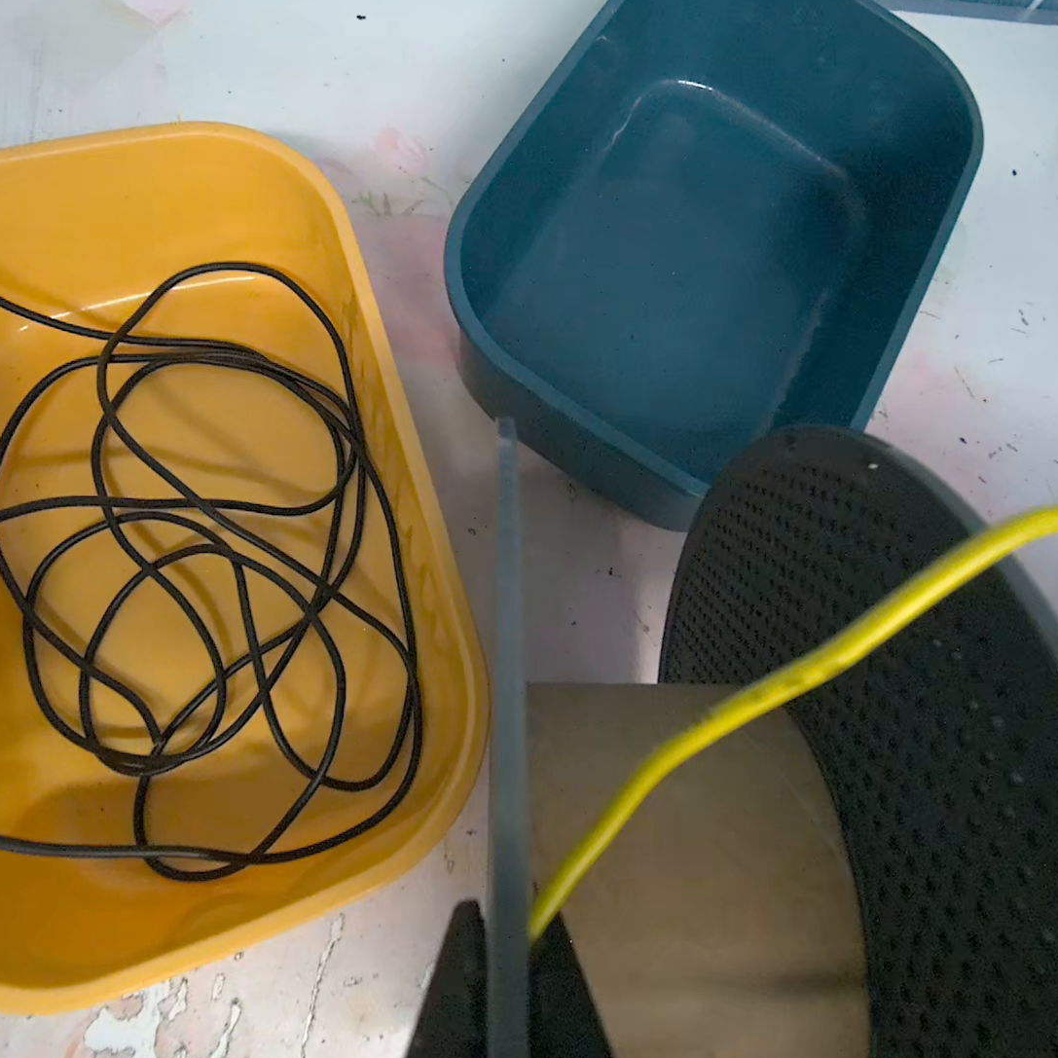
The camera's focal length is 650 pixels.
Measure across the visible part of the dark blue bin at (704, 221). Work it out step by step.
True size ≈ 16.7 cm
Edge pixels: (529, 105), (894, 358)
Size in pixels = sqrt((894 - 529)^2 + (358 - 105)^2) = 444 px
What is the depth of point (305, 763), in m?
0.24
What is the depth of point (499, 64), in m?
0.34
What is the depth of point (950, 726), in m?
0.09
